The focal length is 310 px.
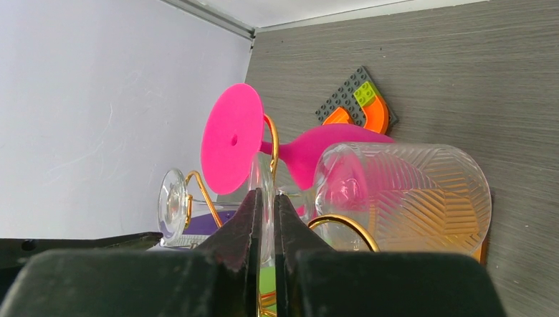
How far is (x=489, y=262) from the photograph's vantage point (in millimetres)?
370

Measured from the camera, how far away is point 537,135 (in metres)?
0.35

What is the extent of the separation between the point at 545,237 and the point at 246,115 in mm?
357

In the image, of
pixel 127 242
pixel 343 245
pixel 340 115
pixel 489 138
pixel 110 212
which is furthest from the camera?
pixel 110 212

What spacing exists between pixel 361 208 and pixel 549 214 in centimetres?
31.1

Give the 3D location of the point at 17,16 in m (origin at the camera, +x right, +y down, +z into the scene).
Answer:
(-0.515, -0.278, 0.603)

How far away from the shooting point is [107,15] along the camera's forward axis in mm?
691

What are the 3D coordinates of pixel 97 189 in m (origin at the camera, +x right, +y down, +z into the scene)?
(-0.453, 0.078, 0.759)

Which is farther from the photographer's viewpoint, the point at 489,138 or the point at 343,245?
the point at 489,138

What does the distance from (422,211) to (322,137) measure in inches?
4.58

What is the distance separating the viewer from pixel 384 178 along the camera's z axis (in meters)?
0.16

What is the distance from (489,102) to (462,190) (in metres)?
0.29

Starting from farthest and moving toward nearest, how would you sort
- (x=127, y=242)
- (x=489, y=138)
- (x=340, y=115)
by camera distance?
(x=340, y=115) → (x=489, y=138) → (x=127, y=242)

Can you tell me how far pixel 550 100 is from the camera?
349 mm

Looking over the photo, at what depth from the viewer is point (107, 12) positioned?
0.69 meters

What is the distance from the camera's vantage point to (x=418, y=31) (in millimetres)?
481

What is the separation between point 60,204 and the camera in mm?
716

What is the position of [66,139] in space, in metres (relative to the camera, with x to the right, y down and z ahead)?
(-0.487, -0.043, 0.695)

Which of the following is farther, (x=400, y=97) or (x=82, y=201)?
(x=82, y=201)

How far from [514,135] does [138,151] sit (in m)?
0.78

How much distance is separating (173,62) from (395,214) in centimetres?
77.5

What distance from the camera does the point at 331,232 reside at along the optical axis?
0.15 meters

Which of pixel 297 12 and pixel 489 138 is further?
pixel 297 12
